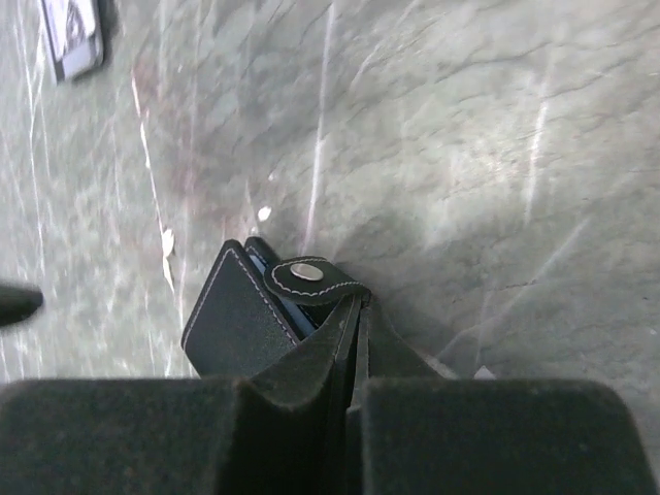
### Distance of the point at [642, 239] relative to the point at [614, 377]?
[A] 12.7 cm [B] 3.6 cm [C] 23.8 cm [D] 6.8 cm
B

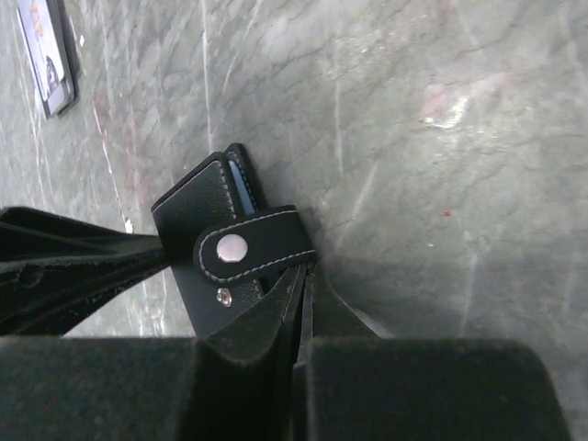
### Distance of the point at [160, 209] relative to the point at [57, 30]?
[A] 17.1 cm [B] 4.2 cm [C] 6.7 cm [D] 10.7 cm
A

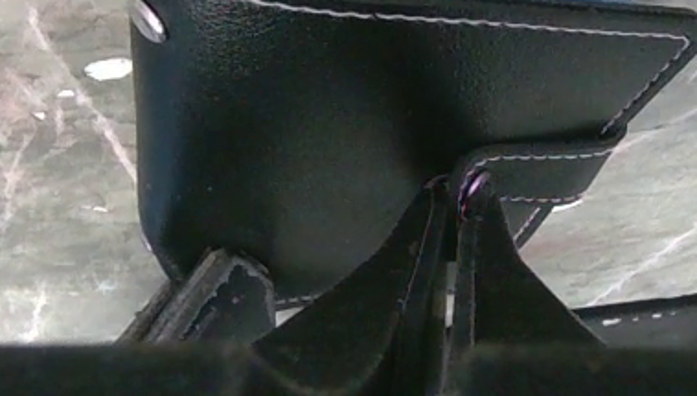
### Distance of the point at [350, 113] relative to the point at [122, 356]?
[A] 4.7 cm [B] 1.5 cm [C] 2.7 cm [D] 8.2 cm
D

